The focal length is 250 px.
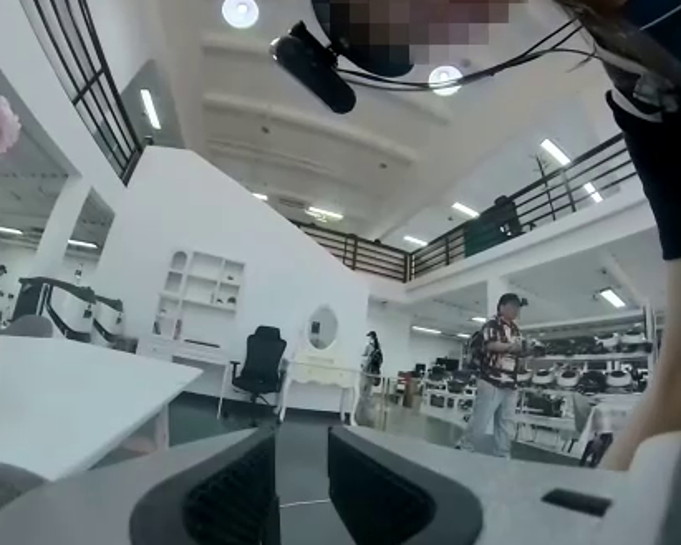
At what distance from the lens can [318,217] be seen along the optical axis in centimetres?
833.1

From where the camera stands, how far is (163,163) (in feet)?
9.955

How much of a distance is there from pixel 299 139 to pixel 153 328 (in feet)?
17.659

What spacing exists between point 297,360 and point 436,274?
3283 mm

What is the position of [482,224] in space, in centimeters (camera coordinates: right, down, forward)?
(254.2, -89.2, 430.9)

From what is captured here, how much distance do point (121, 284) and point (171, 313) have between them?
0.780 meters

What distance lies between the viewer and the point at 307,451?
1.786 meters

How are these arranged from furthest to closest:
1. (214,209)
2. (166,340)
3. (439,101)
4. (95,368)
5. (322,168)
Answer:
(322,168) → (439,101) → (214,209) → (166,340) → (95,368)

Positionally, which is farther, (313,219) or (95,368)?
(313,219)

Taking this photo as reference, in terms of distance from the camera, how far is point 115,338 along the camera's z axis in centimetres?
196.9

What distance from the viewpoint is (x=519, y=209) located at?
3.965 meters

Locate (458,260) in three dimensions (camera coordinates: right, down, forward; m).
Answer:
(2.295, -0.259, 4.809)

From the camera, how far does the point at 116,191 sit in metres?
2.536

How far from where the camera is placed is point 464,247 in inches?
180.75

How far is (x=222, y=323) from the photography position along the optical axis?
2.752 meters

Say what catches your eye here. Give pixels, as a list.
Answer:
- ceiling (260, 68)

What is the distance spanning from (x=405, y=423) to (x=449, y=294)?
104.34 inches

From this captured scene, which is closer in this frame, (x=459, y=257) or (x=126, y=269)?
(x=126, y=269)
